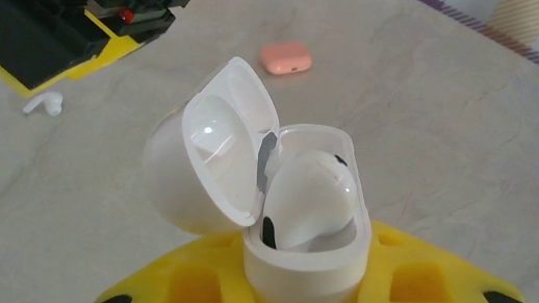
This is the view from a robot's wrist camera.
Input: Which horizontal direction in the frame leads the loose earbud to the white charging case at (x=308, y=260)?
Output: right
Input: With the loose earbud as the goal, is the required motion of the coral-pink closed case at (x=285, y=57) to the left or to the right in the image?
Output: left
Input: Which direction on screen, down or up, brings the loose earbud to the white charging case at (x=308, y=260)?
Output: down
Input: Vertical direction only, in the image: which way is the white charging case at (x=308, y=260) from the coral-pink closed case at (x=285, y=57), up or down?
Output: down
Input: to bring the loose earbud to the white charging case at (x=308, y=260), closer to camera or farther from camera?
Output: closer
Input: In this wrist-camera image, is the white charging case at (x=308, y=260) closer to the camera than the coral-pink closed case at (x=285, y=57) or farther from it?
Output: closer
